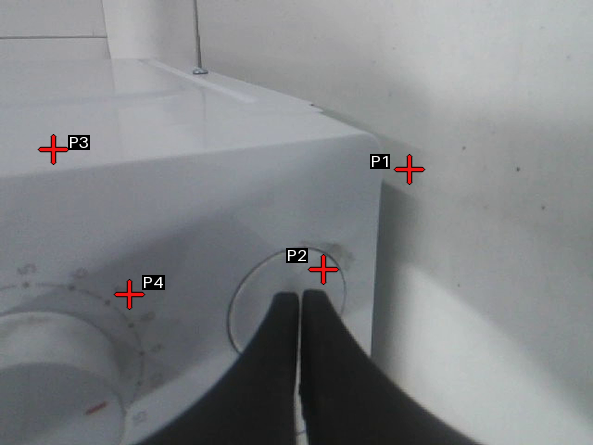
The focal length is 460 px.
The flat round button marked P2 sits 5.0 inches from the camera.
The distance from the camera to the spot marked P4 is 4.1 inches.
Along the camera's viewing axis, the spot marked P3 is 4.1 inches out.
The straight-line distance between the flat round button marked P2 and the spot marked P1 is 1.7 inches.
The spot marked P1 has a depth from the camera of 5.6 inches.
